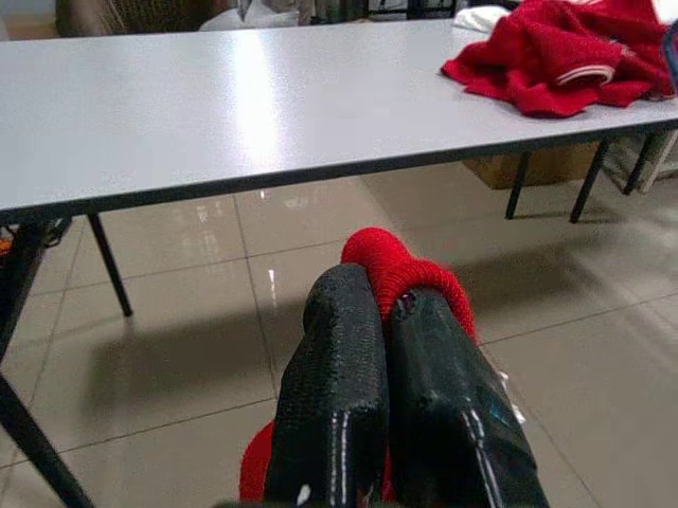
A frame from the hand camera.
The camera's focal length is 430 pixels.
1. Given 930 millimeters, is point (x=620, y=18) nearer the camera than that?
Yes.
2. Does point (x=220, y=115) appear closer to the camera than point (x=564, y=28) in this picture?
Yes.
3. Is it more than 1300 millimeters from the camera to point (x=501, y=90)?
No.
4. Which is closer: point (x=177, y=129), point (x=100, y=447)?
Point (x=177, y=129).
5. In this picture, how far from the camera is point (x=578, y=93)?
498 millimeters.
